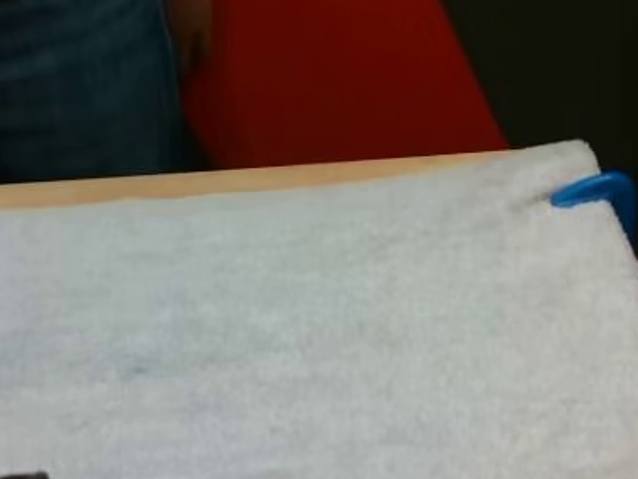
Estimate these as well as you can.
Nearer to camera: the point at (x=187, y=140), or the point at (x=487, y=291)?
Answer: point at (x=487, y=291)
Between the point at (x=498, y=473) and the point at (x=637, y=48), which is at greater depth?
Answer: point at (x=637, y=48)
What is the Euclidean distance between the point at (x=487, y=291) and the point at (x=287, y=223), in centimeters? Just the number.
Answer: 14.4
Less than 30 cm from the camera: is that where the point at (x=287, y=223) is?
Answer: no
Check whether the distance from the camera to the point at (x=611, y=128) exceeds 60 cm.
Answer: yes
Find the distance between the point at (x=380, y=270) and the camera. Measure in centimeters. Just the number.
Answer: 60.3
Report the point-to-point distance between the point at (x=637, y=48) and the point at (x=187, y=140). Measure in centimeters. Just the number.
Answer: 40.8
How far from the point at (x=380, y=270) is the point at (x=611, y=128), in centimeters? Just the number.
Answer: 46.1
